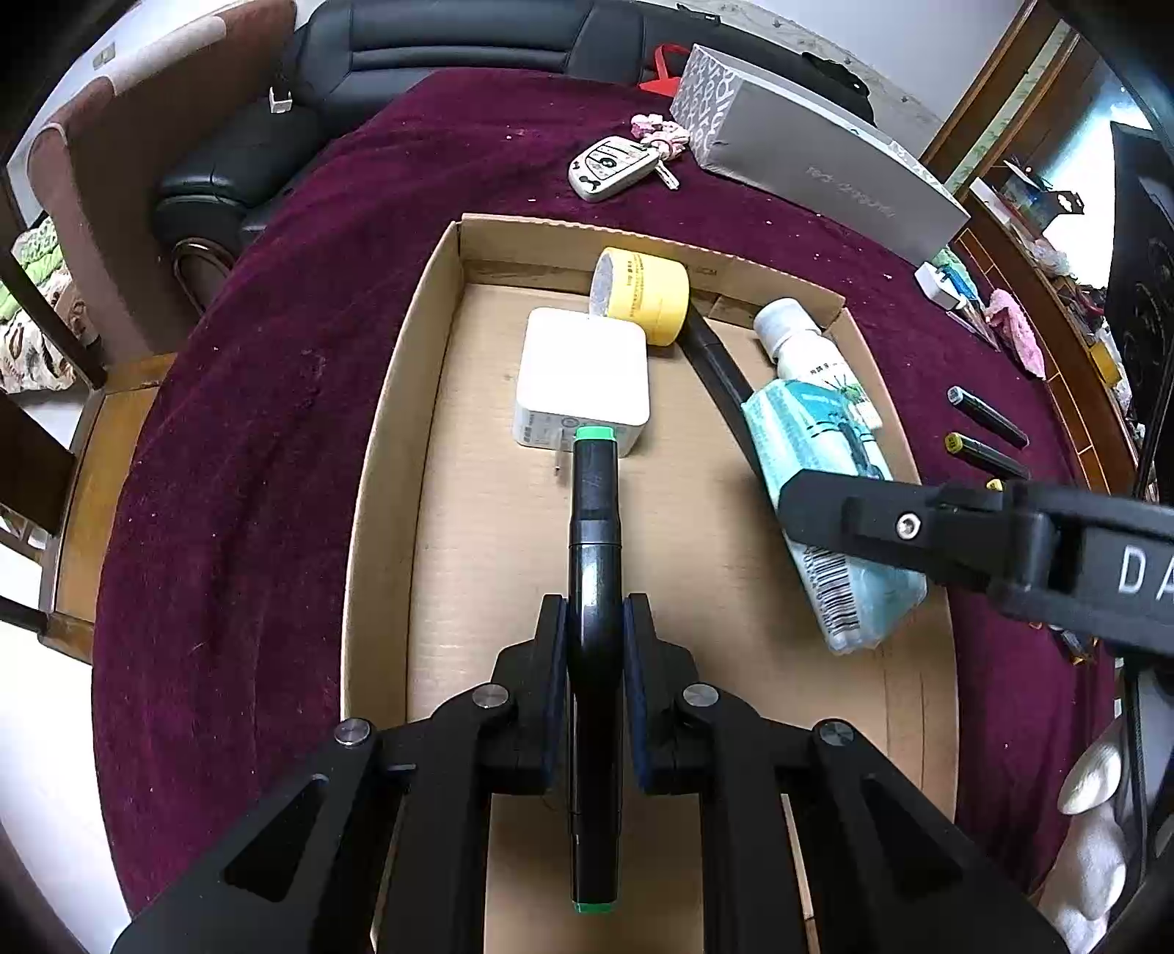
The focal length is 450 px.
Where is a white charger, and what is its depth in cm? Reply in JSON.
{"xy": [585, 369], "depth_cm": 15.0}
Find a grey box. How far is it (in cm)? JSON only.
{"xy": [760, 130], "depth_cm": 24.9}
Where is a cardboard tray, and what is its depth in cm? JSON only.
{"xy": [458, 538], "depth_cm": 14.3}
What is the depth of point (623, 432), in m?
0.15
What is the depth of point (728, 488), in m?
0.17
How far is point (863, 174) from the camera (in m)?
0.26
